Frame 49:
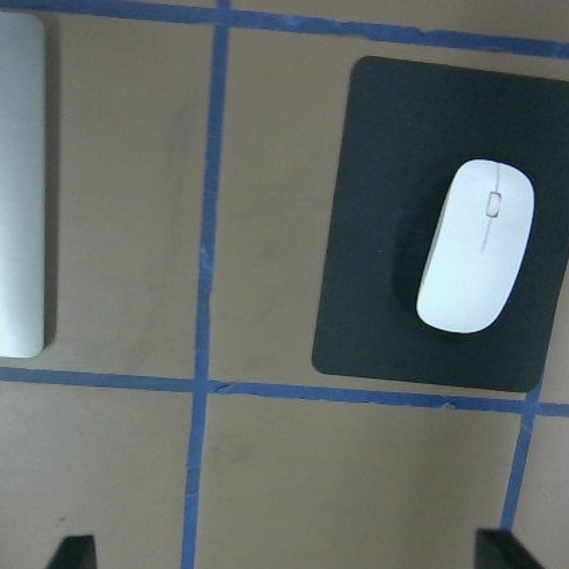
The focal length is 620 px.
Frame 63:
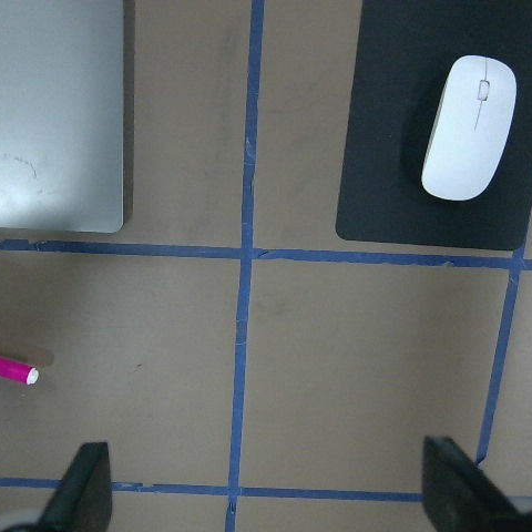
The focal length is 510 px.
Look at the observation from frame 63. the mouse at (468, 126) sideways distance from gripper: Right: 17.8 centimeters
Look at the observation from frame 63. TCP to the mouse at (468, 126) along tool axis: 25.5 centimeters
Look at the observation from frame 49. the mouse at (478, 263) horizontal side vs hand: Right
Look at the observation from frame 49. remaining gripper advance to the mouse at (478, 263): 24.4 centimeters
